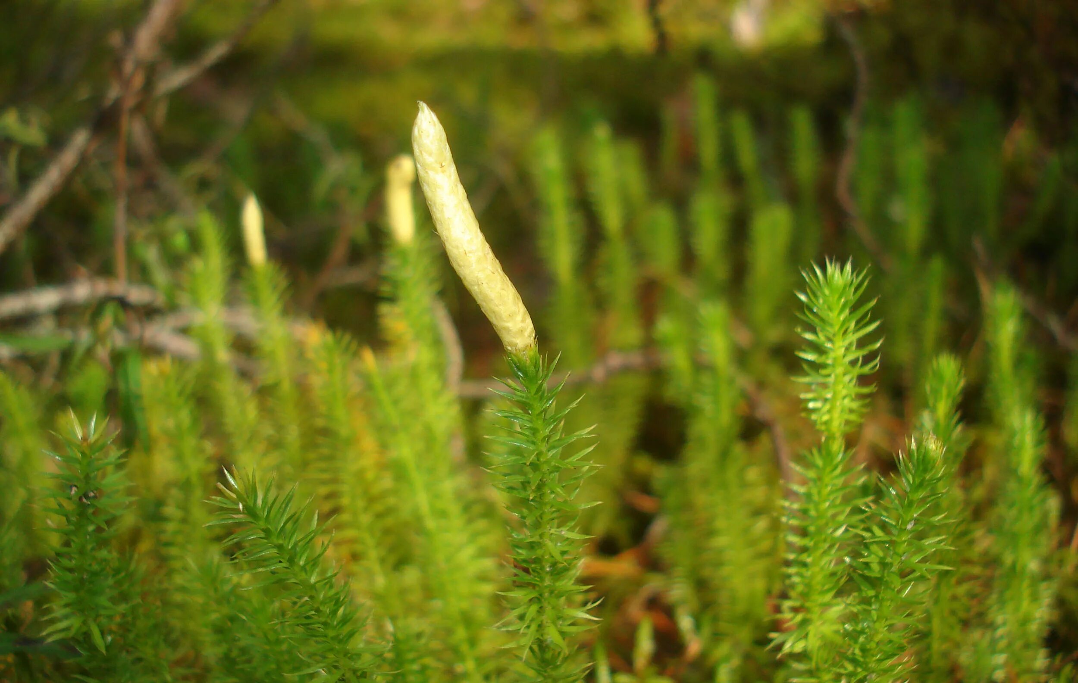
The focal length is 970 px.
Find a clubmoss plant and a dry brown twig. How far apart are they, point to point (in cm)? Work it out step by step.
Clubmoss plant: at (826, 468), depth ≈ 13.2 cm
Dry brown twig: at (853, 143), depth ≈ 23.1 cm
Offset across the image ≈ 7.4 cm
Depth offset = 23.1 - 13.2 = 9.9 cm
Distance = √(offset across the image² + depth offset²) = √(7.4² + 9.9²) = 12.4 cm
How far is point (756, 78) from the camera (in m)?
0.316
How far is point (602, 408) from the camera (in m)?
0.230
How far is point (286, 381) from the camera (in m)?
0.193
